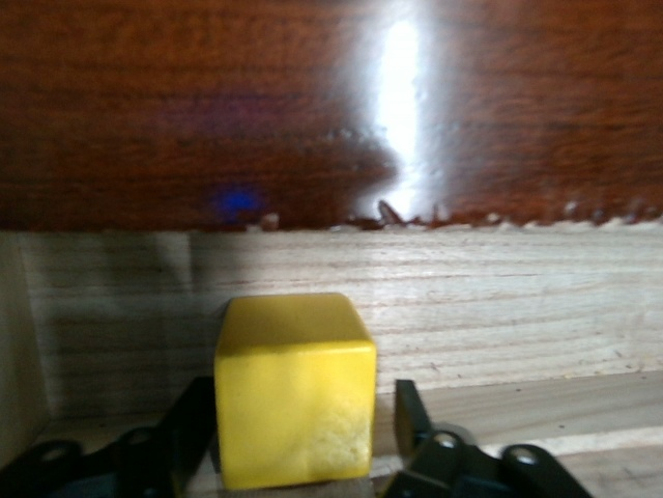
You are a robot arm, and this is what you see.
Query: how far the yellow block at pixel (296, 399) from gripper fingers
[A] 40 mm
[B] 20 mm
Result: A
